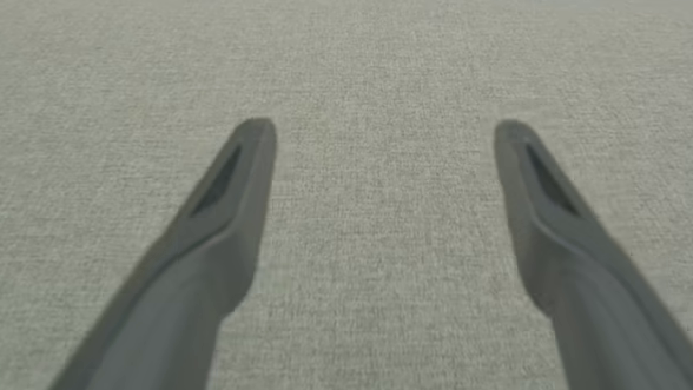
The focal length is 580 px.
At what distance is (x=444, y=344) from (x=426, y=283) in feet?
0.070

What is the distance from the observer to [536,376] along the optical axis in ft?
0.555

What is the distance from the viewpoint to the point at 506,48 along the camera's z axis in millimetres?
295

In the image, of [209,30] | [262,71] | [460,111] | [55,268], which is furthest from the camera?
[209,30]

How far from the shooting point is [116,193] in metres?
0.227

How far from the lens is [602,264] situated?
0.076 meters

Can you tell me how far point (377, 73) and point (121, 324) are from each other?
22.5 centimetres

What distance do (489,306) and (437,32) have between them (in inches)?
7.13

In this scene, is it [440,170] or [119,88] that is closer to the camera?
[440,170]

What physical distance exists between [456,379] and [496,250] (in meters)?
0.047

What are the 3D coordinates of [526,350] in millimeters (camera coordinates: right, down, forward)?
(53, 45, 174)

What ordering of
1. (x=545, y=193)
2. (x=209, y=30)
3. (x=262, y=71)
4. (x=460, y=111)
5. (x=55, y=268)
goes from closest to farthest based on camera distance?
(x=545, y=193), (x=55, y=268), (x=460, y=111), (x=262, y=71), (x=209, y=30)

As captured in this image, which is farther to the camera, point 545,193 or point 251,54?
point 251,54

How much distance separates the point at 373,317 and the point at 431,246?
3.3cm

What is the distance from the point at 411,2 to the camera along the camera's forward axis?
347 millimetres

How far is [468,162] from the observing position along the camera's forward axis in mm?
229

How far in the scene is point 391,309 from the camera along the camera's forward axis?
0.186 m

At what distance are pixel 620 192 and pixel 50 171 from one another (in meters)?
0.221

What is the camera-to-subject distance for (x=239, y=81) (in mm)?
280

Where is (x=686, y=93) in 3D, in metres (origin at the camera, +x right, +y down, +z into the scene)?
(0.162, -0.047, 0.258)

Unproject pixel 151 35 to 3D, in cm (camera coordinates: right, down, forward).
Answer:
(-10.9, -8.9, 32.4)

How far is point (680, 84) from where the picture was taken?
264 millimetres

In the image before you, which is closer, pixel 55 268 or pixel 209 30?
pixel 55 268
